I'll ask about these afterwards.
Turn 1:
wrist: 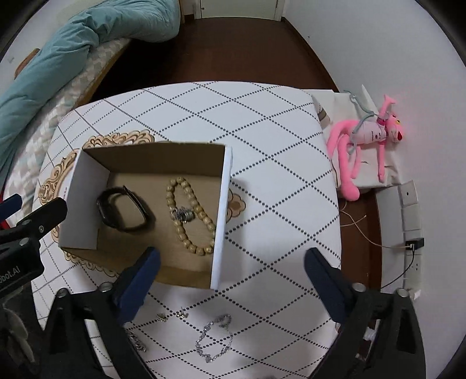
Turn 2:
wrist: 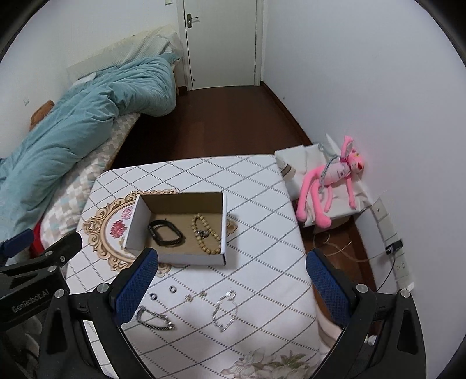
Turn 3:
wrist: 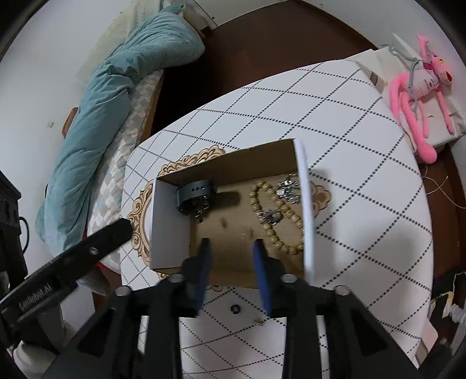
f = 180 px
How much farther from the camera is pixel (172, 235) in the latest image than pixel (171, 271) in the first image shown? 61 mm
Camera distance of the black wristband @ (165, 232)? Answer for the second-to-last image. 358 mm
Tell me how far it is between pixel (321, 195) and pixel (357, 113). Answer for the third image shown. 124 mm
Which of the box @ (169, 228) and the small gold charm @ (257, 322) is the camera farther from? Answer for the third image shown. The box
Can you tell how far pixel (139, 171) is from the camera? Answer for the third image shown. 376 mm
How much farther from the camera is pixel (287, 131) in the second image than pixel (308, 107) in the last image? 1136 mm
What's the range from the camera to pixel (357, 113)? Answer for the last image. 171 mm
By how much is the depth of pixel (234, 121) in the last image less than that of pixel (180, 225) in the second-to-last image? 104 mm
